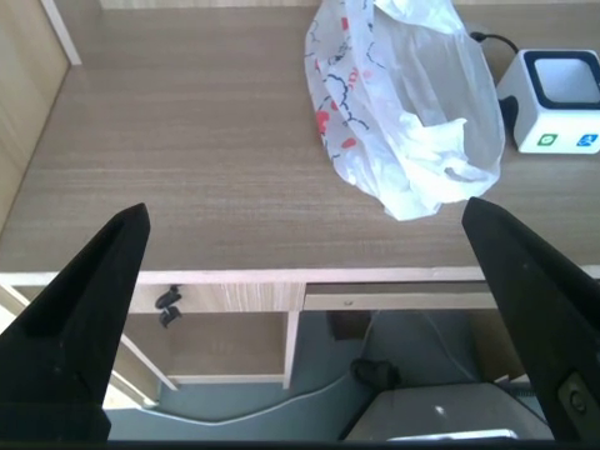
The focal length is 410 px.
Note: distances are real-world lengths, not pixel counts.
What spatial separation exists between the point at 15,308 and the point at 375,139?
1.435 feet

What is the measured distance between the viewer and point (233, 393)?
1011 millimetres

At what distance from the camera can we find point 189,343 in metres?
0.951

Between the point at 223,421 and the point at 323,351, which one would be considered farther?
the point at 323,351

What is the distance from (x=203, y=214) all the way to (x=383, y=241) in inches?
7.50

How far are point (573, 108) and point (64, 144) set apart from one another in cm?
58.7

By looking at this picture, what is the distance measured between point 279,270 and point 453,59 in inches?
14.52

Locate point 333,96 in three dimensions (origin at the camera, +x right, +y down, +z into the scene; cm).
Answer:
(3.6, -14.1, 46.6)

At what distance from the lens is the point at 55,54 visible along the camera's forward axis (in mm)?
528

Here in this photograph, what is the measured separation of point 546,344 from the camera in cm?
9.4

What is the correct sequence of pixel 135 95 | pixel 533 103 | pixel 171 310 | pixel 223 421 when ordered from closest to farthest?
1. pixel 171 310
2. pixel 533 103
3. pixel 135 95
4. pixel 223 421

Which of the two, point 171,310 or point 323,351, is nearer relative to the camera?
point 171,310

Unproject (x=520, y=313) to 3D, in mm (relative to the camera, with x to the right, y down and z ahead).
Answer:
(53, 22, 104)

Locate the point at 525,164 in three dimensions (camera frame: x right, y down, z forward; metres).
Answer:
(0.265, -0.071, 0.511)

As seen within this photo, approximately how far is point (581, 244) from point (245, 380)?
2.513 ft

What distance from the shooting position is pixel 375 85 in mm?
403

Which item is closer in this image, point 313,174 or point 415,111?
point 313,174

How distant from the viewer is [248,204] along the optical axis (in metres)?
0.448

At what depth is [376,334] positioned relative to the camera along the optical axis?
1115 millimetres

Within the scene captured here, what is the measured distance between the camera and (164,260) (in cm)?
40.2

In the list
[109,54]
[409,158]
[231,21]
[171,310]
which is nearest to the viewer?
[409,158]

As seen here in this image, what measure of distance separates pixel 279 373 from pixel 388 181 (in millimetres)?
653

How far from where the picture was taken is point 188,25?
0.636 meters
